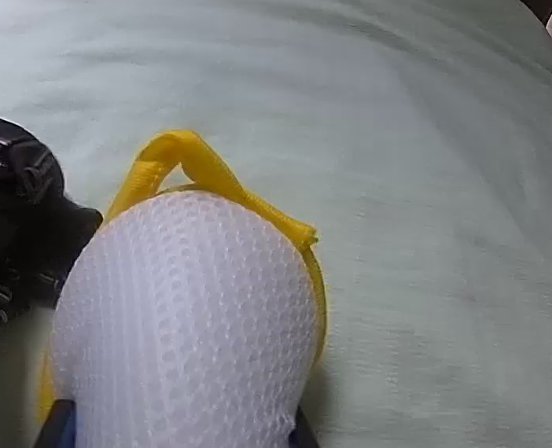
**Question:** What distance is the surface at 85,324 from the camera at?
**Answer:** The depth is 101 mm.

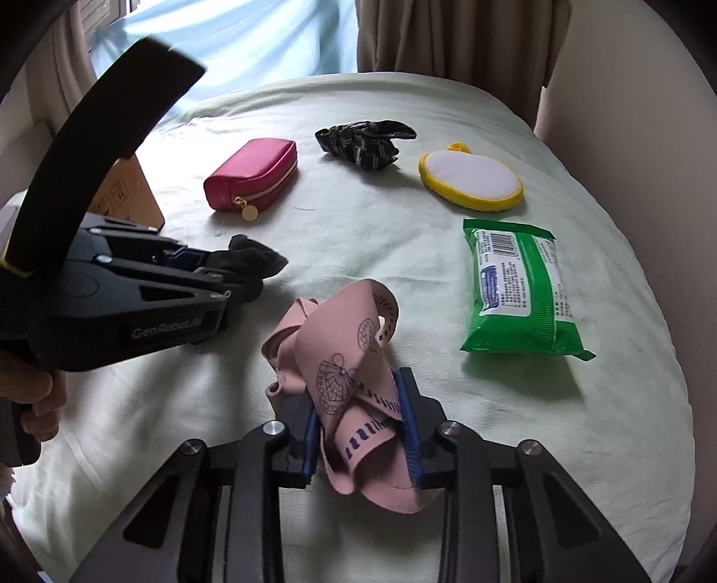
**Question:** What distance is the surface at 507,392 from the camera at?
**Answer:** The depth is 123 mm.

